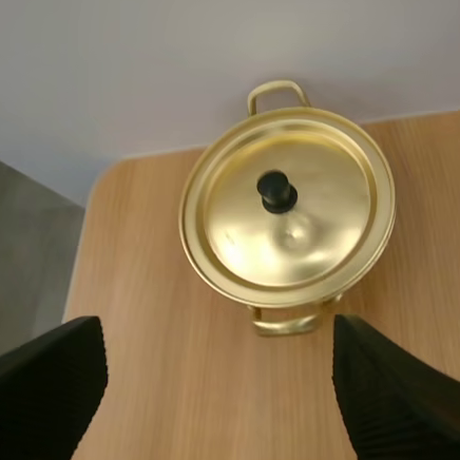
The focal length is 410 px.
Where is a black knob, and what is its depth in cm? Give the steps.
Location: (276, 190)
Edges: (262, 175), (289, 210)
Apparent span = √((289 - 262)² + (210 - 175)²) = 44 px
Physical span ≈ 3.3 cm
Distance from the camera = focal length · physical span / apparent span = 410 · 3.3 / 44 = 30.8 cm
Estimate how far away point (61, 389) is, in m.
0.093
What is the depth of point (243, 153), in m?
0.345
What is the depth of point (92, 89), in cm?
37.8
